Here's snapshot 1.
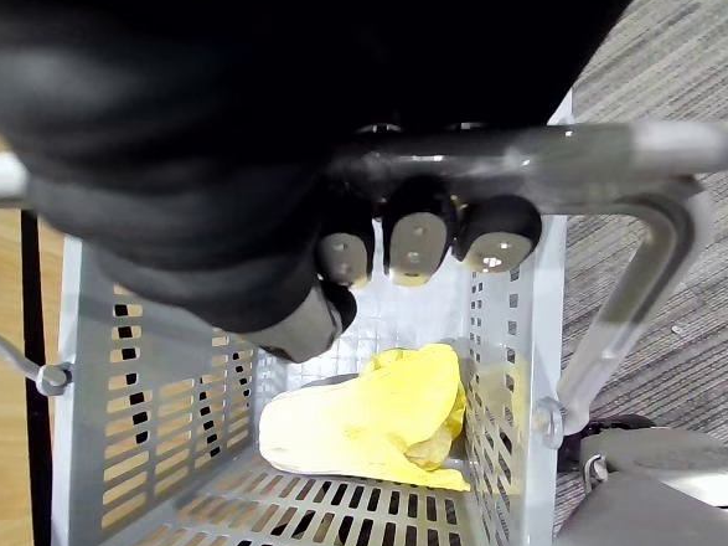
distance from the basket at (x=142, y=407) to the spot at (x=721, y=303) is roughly 69.2 centimetres
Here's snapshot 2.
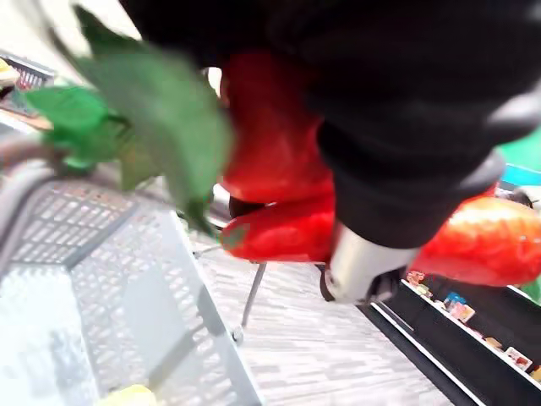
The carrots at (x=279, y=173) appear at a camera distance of 8.6 centimetres.
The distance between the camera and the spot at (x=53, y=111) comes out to 12.9 centimetres.
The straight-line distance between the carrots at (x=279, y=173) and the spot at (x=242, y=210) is 3.2 centimetres.
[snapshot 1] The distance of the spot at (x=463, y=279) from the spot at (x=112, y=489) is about 30.8 centimetres.
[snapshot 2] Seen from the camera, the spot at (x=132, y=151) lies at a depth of 11.1 centimetres.
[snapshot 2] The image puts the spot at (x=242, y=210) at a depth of 11.1 centimetres.
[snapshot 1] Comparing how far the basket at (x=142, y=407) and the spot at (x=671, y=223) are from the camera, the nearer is the spot at (x=671, y=223).
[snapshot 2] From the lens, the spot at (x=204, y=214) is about 9.4 centimetres away.
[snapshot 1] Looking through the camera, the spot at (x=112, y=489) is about 21.7 centimetres away.
